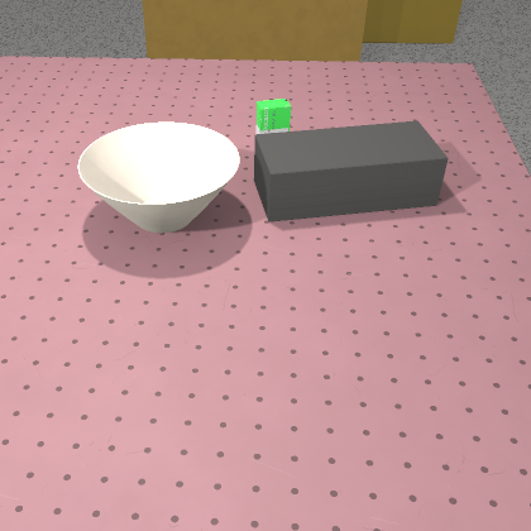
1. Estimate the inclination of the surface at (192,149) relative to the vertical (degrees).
36
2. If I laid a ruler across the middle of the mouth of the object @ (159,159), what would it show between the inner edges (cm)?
14.2
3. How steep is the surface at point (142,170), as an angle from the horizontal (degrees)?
53
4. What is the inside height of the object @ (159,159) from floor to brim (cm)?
5.8
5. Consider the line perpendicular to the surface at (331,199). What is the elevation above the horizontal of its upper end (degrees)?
0
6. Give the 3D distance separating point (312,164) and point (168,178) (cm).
14.5
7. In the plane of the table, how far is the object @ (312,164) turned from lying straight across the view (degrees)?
12
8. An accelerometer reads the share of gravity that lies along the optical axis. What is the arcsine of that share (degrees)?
39
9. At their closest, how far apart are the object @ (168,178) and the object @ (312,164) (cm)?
2.6
